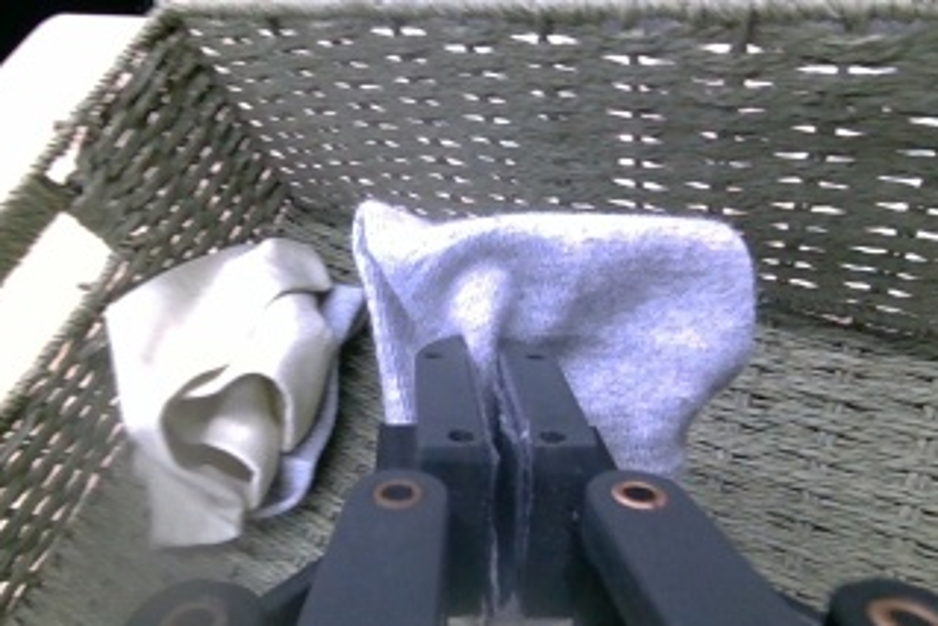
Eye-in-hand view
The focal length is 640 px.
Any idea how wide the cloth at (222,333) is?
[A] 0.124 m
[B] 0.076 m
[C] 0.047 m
[B] 0.076 m
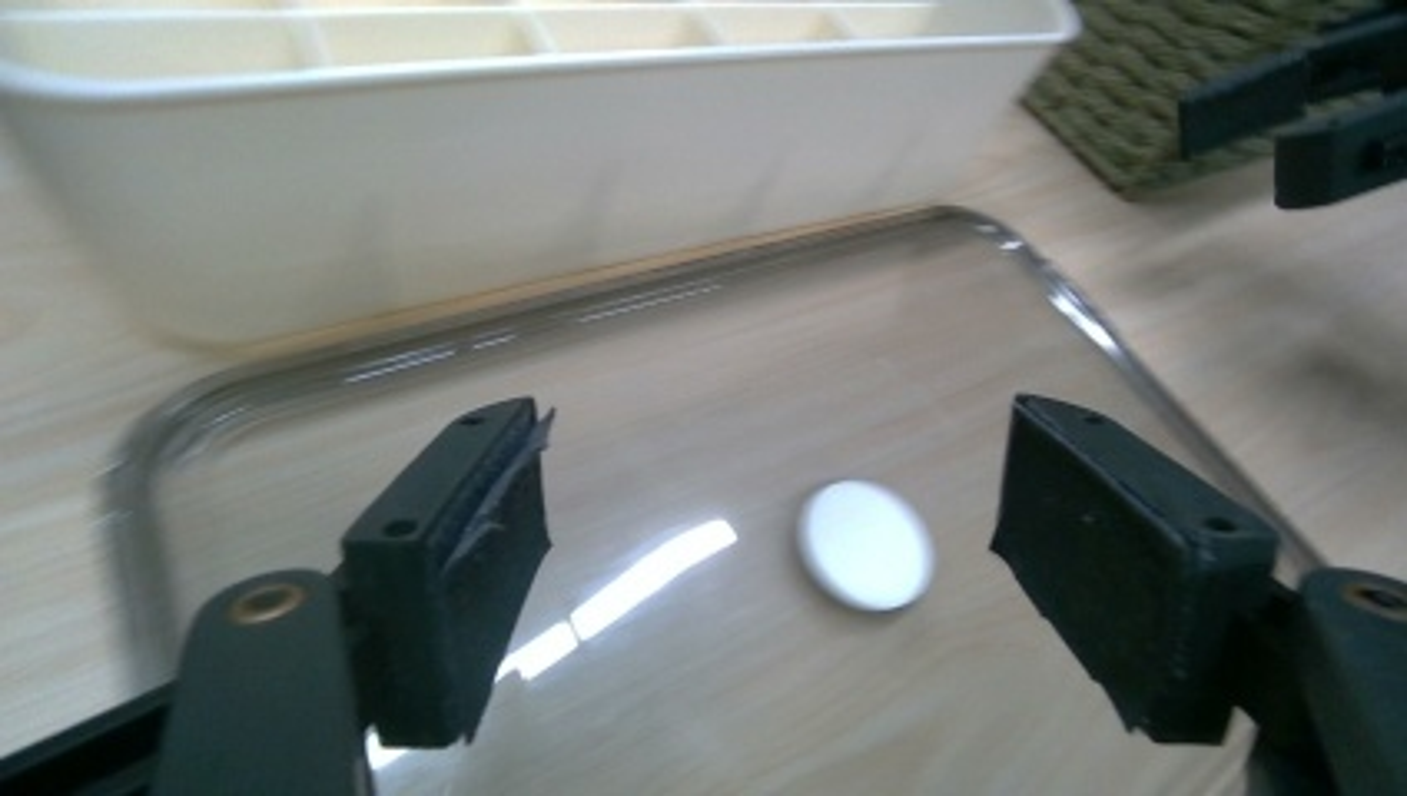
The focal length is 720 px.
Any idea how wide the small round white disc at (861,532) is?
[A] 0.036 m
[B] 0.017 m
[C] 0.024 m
[A] 0.036 m
